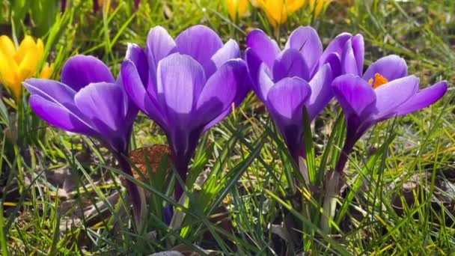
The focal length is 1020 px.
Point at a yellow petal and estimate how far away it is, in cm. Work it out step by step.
Location: (28, 66)
Edges: (21, 81), (34, 52)
Size in pixels = √((34 − 21)² + (81 − 52)²) = 32 px
Physical size ≈ 1.7 cm
Distance = focal length × physical size / size in pixels = 1020 × 1.7 / 32 = 54.2 cm
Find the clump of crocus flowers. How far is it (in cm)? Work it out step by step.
Location: (221, 84)
Edges: (30, 99), (443, 81)
Size in pixels = √((443 − 30)² + (99 − 81)²) = 413 px
Physical size ≈ 18.0 cm
Distance = focal length × physical size / size in pixels = 1020 × 18.0 / 413 = 44.5 cm
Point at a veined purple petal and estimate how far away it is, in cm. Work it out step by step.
Location: (289, 110)
Edges: (287, 78), (295, 159)
Size in pixels = √((295 − 287)² + (159 − 78)²) = 81 px
Physical size ≈ 3.6 cm
Distance = focal length × physical size / size in pixels = 1020 × 3.6 / 81 = 45.3 cm
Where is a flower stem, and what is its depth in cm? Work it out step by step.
Location: (133, 192)
Edges: (121, 154), (141, 227)
Size in pixels = √((141 − 121)² + (227 − 154)²) = 76 px
Physical size ≈ 3.4 cm
Distance = focal length × physical size / size in pixels = 1020 × 3.4 / 76 = 45.6 cm
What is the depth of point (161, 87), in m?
0.434
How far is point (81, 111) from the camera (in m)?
0.435
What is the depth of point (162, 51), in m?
0.456
